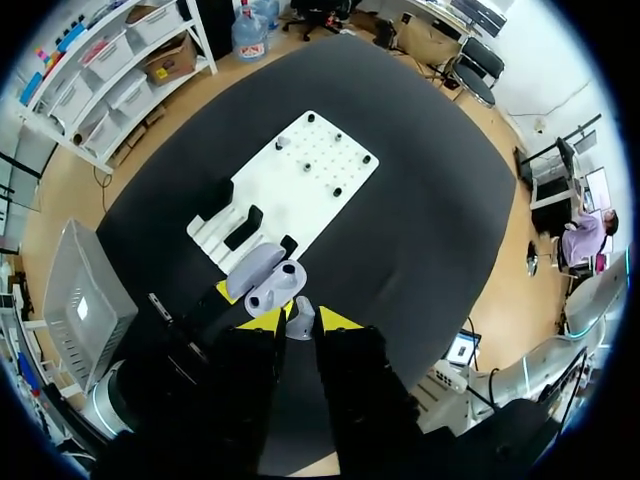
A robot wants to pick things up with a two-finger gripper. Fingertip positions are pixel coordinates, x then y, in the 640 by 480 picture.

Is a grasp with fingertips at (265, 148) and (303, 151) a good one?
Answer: No

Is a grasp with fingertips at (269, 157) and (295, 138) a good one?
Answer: Yes

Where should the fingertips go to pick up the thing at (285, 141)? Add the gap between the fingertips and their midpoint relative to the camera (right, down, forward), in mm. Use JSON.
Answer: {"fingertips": [[272, 158], [294, 140]], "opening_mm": 49, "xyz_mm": [-38, -135, 319]}

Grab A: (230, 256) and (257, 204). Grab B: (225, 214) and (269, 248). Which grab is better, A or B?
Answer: A

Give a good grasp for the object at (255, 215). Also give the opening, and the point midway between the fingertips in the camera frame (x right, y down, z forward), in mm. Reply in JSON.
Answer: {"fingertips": [[226, 251], [267, 210]], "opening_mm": 82, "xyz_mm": [-86, -3, 289]}

